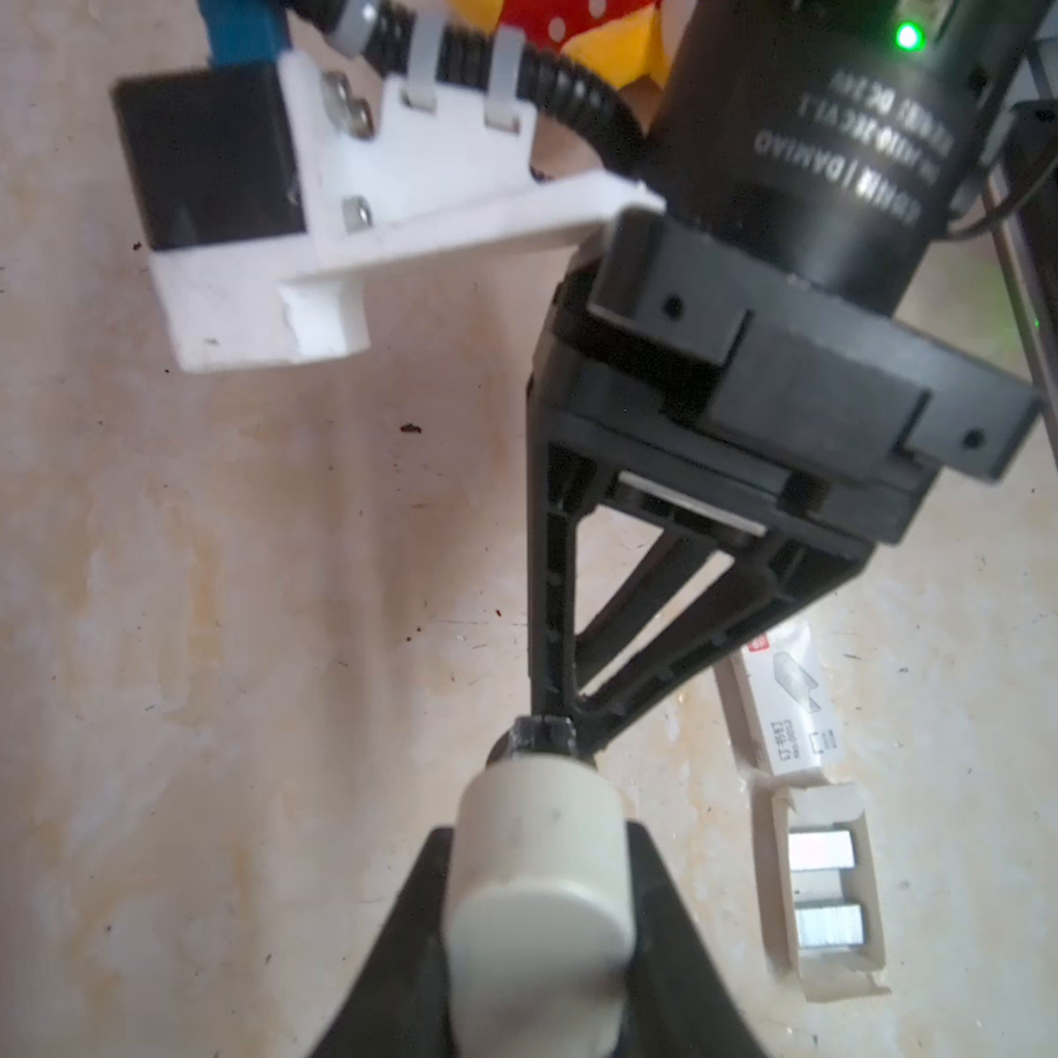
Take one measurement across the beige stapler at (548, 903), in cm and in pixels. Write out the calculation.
Real size: about 2.1 cm
Edge pixels: (443, 903), (632, 903)
Apparent size = 632 - 443 = 189 px
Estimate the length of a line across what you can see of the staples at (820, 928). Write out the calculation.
Real size: about 2.5 cm
Edge pixels: (797, 930), (864, 925)
Apparent size = sqrt((864 - 797)^2 + (930 - 925)^2) = 67 px
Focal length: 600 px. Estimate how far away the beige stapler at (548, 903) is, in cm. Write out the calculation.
Distance = focal length * real size / apparent size = 600 * 2.1 / 189 = 6.7 cm
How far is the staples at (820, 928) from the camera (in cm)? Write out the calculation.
Distance = focal length * real size / apparent size = 600 * 2.5 / 67 = 22.4 cm
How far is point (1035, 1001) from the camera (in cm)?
22.3
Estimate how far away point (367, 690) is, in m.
0.237
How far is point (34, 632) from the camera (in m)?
0.237
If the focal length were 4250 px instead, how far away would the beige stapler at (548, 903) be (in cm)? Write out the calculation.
Distance = focal length * real size / apparent size = 4250 * 2.1 / 189 = 47.2 cm
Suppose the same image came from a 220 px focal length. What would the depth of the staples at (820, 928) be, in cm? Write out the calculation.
Distance = focal length * real size / apparent size = 220 * 2.5 / 67 = 8.2 cm
